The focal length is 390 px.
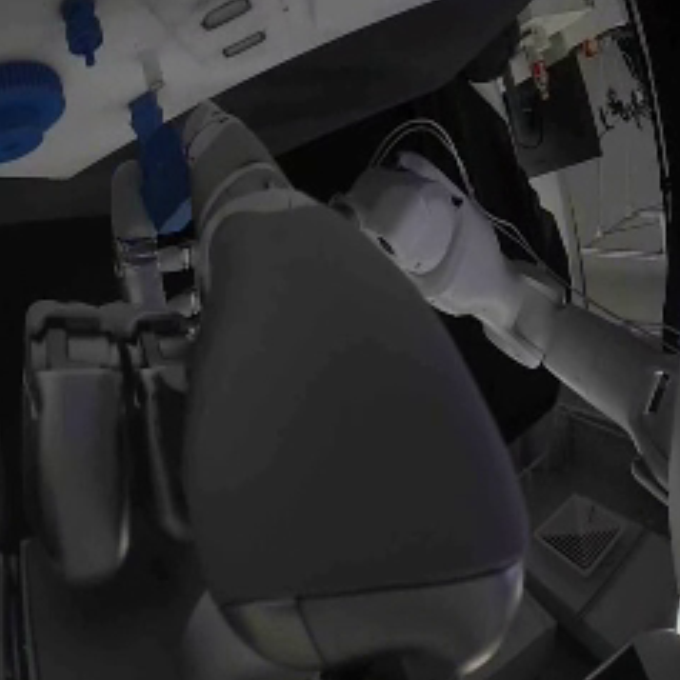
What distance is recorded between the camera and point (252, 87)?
0.921ft

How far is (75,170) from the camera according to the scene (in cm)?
26.0

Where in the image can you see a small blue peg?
(155,152)

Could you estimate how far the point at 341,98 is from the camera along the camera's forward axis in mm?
440

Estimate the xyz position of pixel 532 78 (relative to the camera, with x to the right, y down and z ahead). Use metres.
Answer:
(0.823, -0.771, 1.343)

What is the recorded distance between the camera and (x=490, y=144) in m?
1.31

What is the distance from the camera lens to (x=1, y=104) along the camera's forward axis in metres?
0.10

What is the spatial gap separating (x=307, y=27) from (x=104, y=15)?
0.434 feet

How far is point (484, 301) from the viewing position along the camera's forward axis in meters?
0.48

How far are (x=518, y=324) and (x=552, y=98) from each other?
4.026 ft

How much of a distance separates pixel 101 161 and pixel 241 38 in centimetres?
18.7

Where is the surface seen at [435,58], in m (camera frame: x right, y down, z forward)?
(0.130, -0.260, 0.416)

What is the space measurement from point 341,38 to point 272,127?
20.9cm

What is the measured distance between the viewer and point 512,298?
1.711ft

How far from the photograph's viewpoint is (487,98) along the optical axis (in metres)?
1.34
